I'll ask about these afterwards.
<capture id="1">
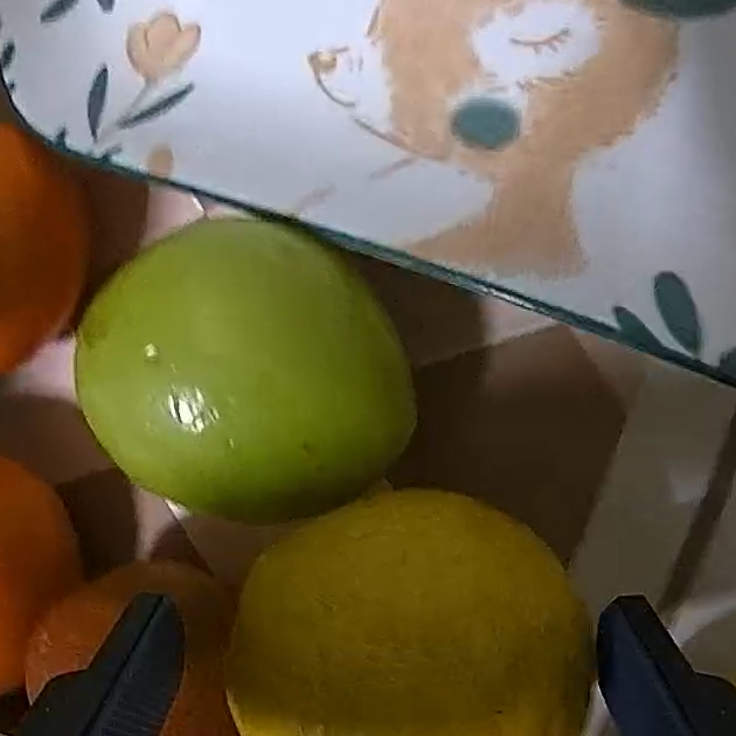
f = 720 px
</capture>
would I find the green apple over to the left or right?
Left
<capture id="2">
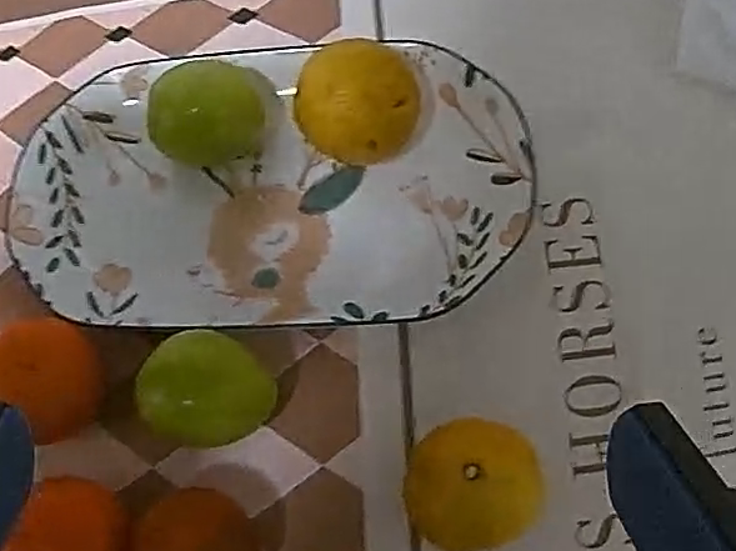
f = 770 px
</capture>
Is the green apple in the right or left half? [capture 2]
Left
